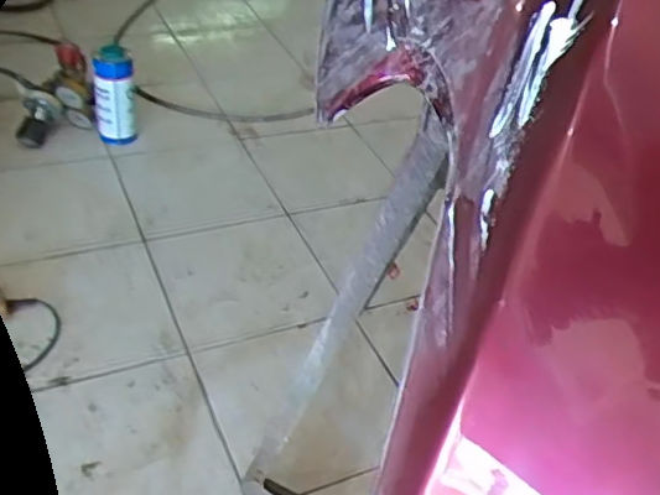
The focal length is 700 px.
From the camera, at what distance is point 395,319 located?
4.169 ft

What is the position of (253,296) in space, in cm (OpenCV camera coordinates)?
(-13.7, 8.7, 124.6)

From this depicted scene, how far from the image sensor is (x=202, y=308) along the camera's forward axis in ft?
3.958

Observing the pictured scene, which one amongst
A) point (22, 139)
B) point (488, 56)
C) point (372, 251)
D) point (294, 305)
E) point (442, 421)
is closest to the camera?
point (442, 421)

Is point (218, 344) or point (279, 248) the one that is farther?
point (279, 248)

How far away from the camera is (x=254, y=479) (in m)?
0.923

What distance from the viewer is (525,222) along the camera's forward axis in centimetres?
41.1

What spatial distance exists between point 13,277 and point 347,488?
0.667 m

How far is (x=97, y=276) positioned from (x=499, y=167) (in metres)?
0.959

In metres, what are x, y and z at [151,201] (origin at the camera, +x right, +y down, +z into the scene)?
(-0.357, -0.093, 1.401)

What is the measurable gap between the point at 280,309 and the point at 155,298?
8.55 inches

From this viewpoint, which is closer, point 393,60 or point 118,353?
point 393,60

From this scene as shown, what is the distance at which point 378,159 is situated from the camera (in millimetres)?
1643

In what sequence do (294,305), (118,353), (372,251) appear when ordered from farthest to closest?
(294,305)
(118,353)
(372,251)

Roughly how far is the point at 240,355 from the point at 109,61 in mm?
673

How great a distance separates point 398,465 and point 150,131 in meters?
1.283

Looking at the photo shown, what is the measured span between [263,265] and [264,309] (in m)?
0.106

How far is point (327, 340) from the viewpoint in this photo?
2.376 ft

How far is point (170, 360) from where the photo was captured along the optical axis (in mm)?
1121

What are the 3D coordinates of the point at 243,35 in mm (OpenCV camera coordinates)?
(-257, -629, 2075)

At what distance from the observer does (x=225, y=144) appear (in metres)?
1.631

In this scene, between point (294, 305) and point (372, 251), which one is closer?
point (372, 251)

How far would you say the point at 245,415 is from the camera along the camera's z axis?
1.103m
